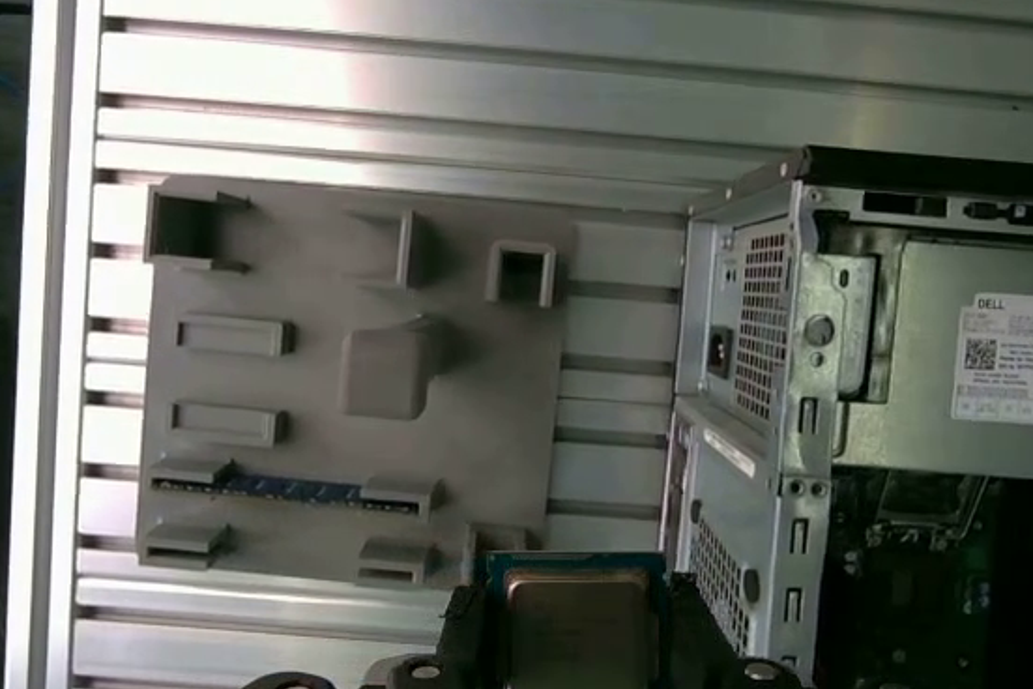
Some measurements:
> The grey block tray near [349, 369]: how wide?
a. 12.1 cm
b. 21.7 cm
b. 21.7 cm
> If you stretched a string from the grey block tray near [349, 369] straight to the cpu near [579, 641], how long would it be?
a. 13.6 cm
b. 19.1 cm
a. 13.6 cm
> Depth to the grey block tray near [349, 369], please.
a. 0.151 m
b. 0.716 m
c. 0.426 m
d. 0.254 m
d. 0.254 m
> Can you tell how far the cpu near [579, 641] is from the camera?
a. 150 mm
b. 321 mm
a. 150 mm
